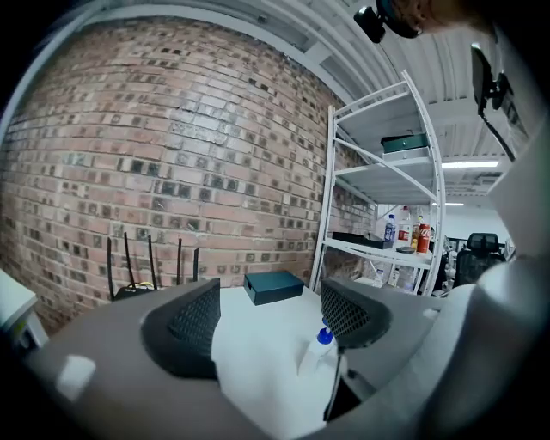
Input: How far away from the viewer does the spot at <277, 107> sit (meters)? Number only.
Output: 0.593
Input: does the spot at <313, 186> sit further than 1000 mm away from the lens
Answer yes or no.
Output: No.
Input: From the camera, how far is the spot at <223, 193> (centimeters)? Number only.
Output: 49.9
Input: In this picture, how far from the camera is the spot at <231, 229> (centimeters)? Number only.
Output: 52.5
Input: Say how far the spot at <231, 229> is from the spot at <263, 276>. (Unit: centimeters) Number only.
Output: 25.8
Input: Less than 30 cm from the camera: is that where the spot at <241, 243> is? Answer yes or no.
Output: No.
